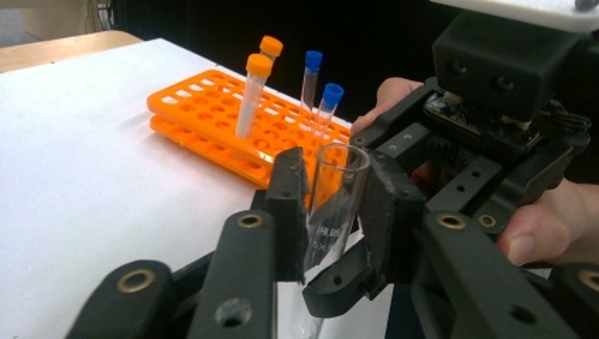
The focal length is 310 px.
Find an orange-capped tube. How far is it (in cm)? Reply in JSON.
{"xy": [259, 67], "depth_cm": 25.4}
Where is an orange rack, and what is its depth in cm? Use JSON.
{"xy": [194, 108], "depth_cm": 32.8}
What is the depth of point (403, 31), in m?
0.857
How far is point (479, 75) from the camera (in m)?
0.131
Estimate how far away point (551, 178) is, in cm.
11.8
